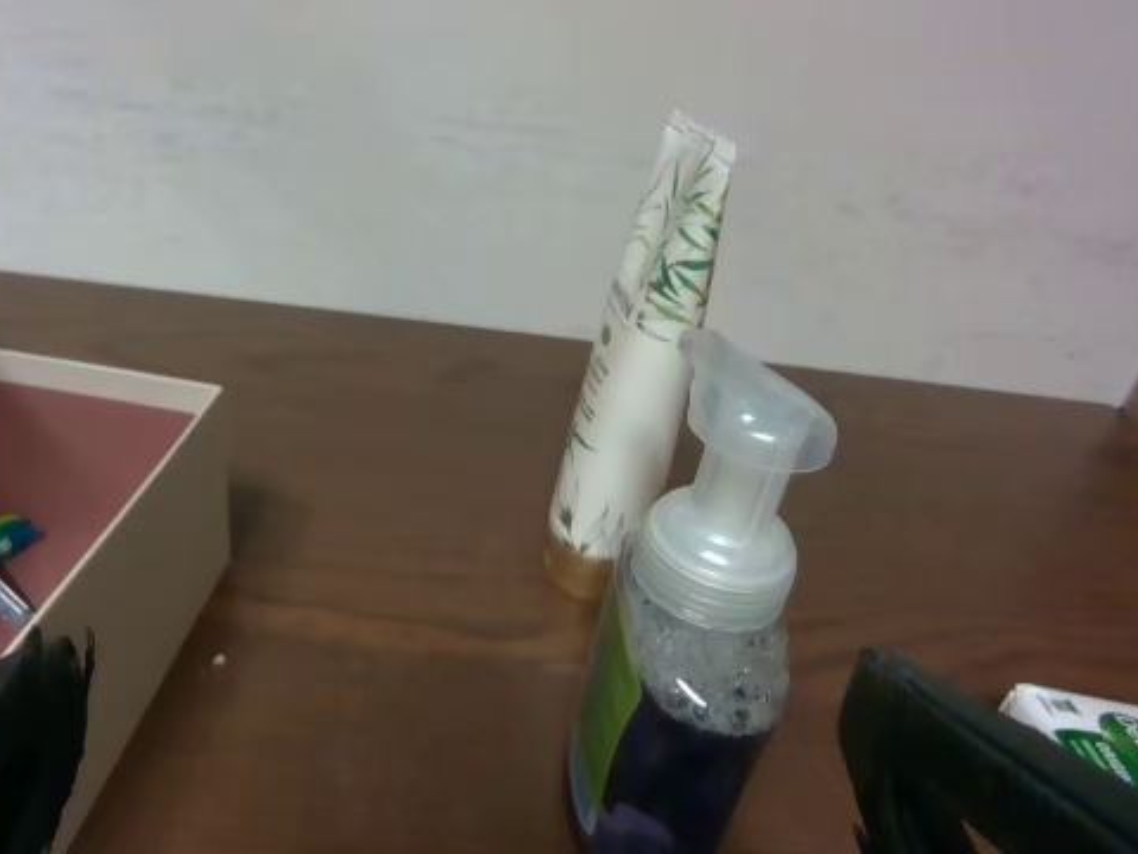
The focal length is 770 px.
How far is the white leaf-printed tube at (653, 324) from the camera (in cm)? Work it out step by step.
Physical size ≈ 20.5 cm
Edges: (577, 596), (708, 130)
Size in pixels = sqrt((708 - 577)^2 + (596 - 130)^2) = 484 px
Depth = focal length * physical size / size in pixels = 770 * 20.5 / 484 = 32.6 cm
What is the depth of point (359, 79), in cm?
51.8
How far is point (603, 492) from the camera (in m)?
0.329
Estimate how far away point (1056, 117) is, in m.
0.514
